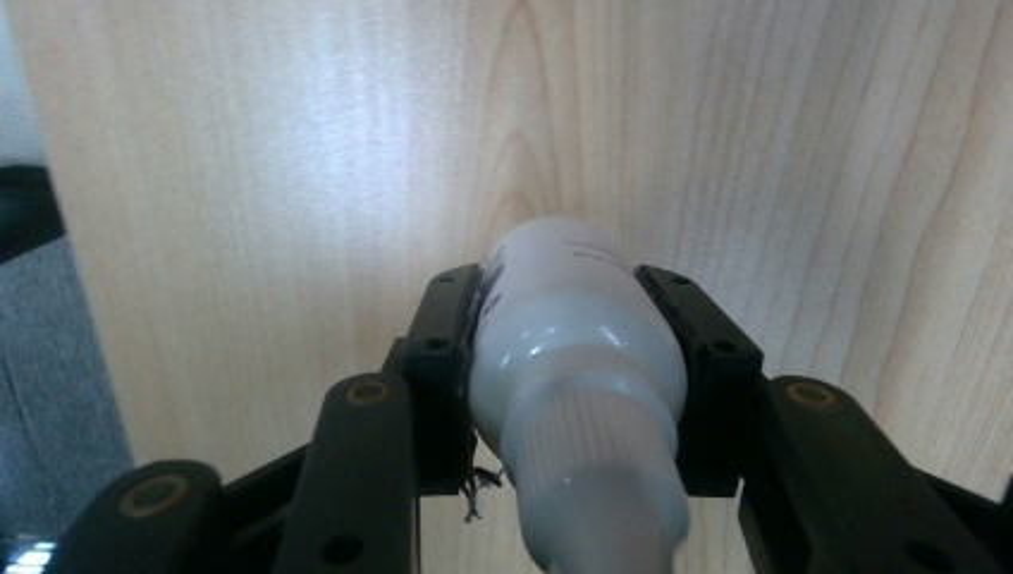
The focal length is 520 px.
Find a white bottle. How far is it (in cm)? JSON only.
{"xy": [579, 371], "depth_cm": 6.8}
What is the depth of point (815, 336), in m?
0.152
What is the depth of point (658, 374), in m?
0.074
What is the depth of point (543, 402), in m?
0.066
